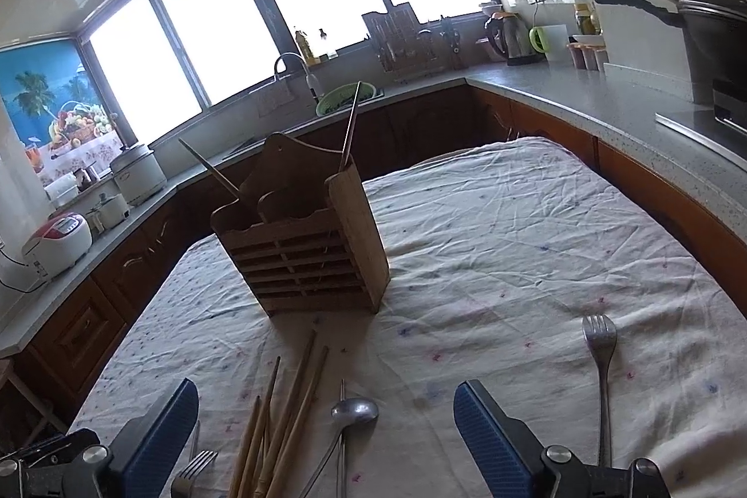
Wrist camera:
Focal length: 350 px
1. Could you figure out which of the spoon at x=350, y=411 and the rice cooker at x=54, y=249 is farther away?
rice cooker
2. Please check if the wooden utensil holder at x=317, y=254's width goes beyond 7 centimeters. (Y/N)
Y
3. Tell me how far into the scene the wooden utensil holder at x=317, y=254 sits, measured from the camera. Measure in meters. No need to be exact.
0.33
